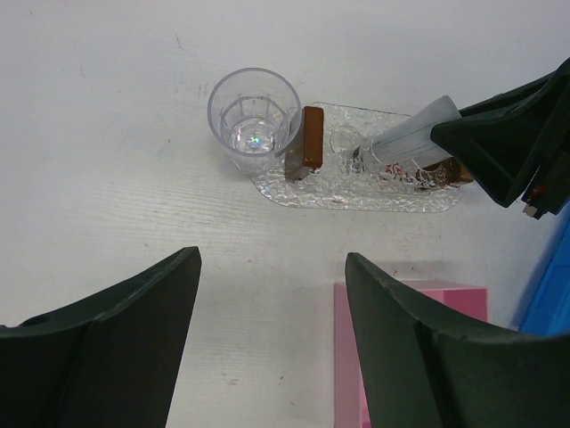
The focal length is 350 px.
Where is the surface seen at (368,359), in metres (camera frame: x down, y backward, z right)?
(0.044, -0.108, 0.026)

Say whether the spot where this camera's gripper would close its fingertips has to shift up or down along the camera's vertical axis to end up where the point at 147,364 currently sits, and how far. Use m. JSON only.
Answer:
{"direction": "down", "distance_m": 0.023}

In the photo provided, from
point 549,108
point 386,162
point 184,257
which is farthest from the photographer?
point 386,162

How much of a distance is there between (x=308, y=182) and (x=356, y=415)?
248 mm

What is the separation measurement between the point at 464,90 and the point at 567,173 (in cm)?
33.5

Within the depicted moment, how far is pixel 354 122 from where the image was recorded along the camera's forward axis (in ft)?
1.41

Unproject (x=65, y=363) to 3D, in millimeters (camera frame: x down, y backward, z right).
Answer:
(25, -61, -38)

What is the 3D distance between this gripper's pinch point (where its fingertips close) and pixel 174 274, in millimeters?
45

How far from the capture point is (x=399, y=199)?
435 millimetres

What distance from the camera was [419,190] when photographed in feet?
1.44

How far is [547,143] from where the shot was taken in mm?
185

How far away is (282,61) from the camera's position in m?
0.42

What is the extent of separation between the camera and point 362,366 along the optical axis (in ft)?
0.38

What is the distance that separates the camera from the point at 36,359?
0.05 m

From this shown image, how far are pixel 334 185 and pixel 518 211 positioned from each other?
27.2cm

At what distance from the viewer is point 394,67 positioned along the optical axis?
1.483ft

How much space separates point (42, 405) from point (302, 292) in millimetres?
352

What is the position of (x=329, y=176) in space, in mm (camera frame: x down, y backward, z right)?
(-48, -415, 54)

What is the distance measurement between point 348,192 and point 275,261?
0.396 feet

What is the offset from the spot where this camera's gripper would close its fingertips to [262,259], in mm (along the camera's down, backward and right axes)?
(30, -245, -18)

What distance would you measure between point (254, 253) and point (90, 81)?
254 mm

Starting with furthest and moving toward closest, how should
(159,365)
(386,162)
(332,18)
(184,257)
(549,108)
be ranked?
(332,18)
(386,162)
(549,108)
(184,257)
(159,365)

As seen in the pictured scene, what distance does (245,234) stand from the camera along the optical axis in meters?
0.39

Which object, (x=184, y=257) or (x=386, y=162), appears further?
(x=386, y=162)

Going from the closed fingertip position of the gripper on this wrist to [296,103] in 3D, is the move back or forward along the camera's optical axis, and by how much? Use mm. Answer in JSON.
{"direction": "forward", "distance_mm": 173}

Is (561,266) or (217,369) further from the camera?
(561,266)

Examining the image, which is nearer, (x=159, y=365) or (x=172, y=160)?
(x=159, y=365)
